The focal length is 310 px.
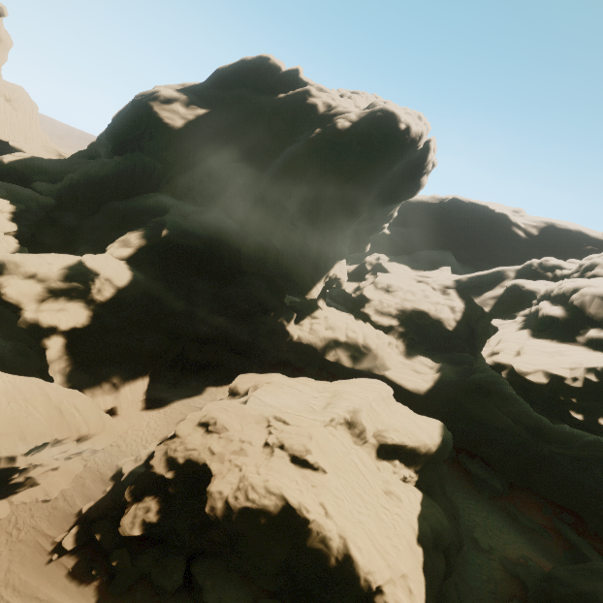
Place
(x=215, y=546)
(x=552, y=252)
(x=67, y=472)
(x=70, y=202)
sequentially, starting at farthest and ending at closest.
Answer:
(x=552, y=252) → (x=70, y=202) → (x=67, y=472) → (x=215, y=546)

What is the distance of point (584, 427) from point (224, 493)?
20.4 metres

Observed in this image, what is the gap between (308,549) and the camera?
1447 cm

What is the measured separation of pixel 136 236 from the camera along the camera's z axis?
3024cm

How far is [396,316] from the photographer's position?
143 feet

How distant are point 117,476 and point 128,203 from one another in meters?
29.7

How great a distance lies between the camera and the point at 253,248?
37.3 meters

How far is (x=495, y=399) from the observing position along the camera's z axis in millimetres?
29692

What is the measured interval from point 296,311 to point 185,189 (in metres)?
22.0

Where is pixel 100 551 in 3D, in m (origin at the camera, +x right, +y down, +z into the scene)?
(-10.45, 12.96, 16.00)

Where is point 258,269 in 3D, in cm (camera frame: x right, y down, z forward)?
(-518, -390, 3713)

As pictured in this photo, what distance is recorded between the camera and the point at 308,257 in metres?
38.6

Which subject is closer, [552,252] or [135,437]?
[135,437]

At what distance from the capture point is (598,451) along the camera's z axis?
29068 millimetres

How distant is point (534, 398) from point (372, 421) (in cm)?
1060

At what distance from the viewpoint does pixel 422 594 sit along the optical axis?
1485cm

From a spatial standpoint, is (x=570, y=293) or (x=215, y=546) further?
(x=570, y=293)

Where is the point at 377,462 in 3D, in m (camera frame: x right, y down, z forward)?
(4.83, 10.26, 19.74)

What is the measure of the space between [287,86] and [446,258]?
130 ft

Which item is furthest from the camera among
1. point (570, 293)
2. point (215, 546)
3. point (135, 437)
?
point (570, 293)

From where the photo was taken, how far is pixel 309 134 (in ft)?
127

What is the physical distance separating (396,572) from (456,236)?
215 ft

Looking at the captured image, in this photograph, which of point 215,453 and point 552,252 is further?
point 552,252
